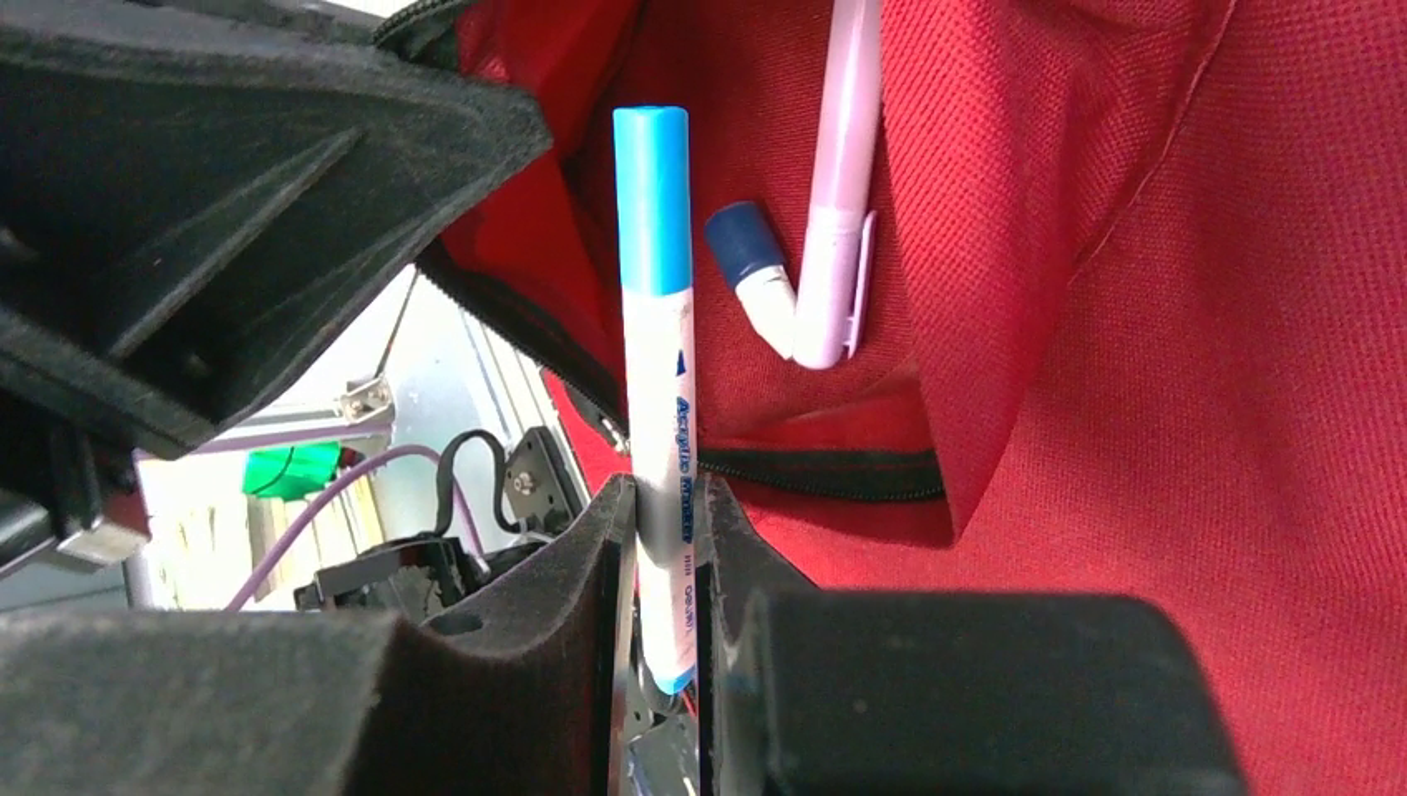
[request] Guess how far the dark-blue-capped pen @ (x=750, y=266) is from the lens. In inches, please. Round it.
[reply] 9 in
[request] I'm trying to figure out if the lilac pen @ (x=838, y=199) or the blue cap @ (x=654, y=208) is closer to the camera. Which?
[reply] The blue cap
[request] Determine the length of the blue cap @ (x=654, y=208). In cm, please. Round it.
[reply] 3 cm
